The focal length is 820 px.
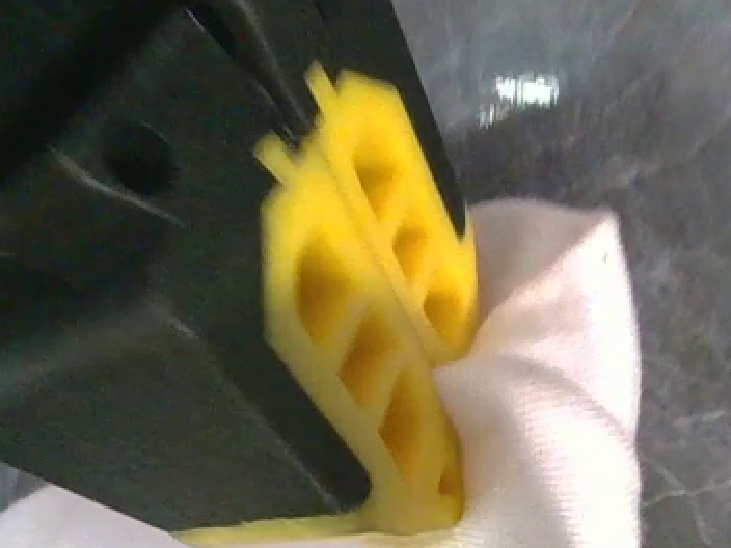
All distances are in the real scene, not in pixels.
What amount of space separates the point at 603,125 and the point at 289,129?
7.0 centimetres

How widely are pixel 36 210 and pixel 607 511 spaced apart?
7.8 cm

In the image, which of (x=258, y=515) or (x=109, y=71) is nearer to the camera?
(x=109, y=71)

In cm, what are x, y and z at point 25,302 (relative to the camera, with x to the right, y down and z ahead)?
(-3.2, 0.3, 8.1)

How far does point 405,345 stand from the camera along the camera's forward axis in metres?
0.10

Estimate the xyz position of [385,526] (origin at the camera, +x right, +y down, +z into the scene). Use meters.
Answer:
(0.002, 0.029, 0.094)

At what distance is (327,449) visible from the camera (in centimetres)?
8.2

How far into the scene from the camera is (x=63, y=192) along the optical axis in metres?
0.07

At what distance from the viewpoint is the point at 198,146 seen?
0.07 meters

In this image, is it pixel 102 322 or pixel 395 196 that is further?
pixel 395 196

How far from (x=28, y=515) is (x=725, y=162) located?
15.3 centimetres

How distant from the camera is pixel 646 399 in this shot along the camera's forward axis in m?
0.12

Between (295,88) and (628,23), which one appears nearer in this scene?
(295,88)

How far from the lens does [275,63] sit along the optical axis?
78 millimetres

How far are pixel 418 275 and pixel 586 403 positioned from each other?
2.9 cm

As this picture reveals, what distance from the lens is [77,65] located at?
67mm

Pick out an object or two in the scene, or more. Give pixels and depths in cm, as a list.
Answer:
- white sock (526, 370): 10.9 cm

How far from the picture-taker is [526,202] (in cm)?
13.8
